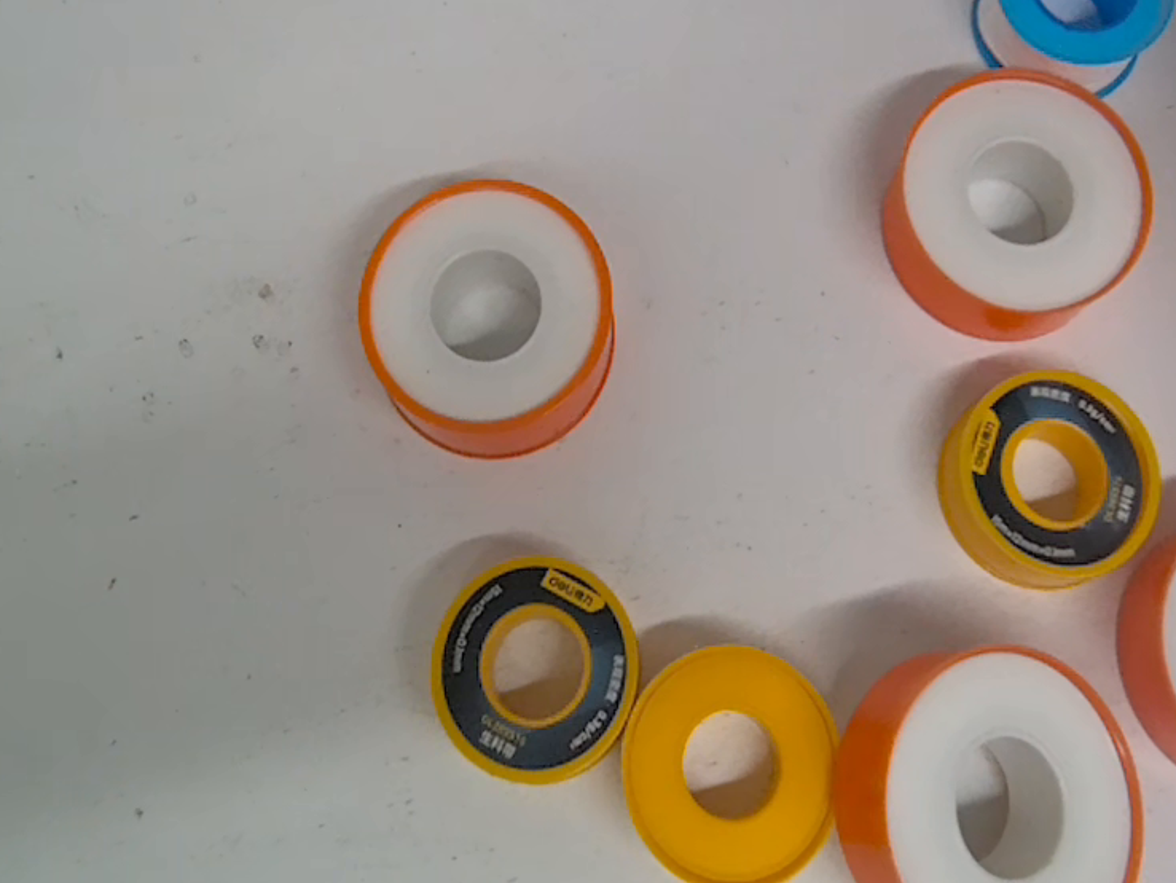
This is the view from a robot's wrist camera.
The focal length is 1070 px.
- I'm curious how wide the yellow roll near <1047, 547> is. (in centimeters) Return JSON.
- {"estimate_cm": 6}
- Let's figure out how wide the orange-rimmed roll near <485, 274> is. (in centimeters) Return JSON.
- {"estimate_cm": 7}
- Please determine how far apart the outermost orange roll near <1027, 820> and the yellow roll near <1047, 547> are. (in centimeters) Return JSON.
- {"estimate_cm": 7}
